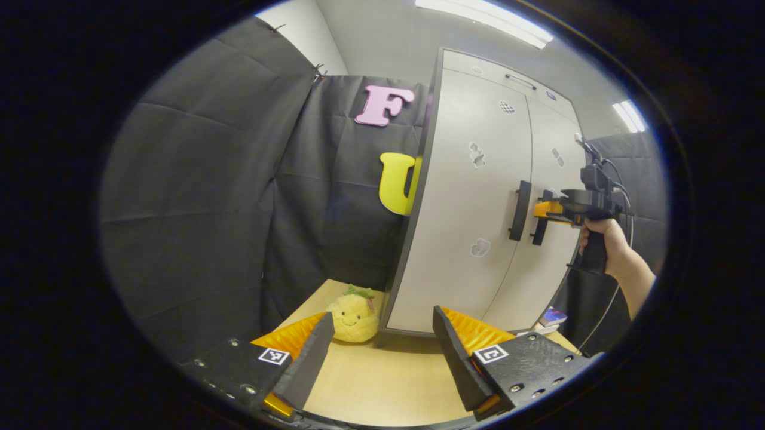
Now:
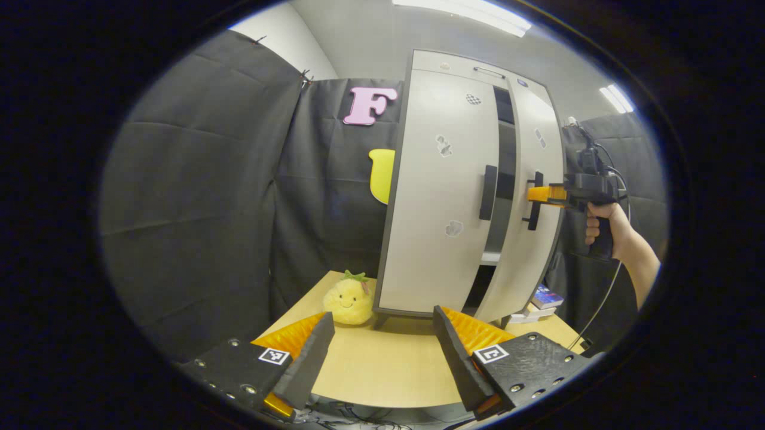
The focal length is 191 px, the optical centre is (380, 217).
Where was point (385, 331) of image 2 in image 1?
[389, 349]
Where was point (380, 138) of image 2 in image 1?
[393, 142]
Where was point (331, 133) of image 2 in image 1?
[341, 132]
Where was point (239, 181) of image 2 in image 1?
[238, 176]
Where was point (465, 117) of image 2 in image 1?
[499, 126]
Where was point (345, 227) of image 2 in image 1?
[348, 234]
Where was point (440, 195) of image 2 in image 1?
[469, 209]
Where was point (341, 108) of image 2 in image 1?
[354, 107]
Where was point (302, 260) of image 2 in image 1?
[298, 265]
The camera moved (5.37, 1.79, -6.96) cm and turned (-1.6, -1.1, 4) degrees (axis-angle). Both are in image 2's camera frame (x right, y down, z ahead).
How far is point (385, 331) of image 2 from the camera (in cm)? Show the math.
Match in image 1: (389, 349)
Lens distortion: too large to triangulate
Depth: about 56.2 cm
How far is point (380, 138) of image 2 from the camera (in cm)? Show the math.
Match in image 1: (393, 142)
Lens distortion: too large to triangulate
Depth: about 98.4 cm
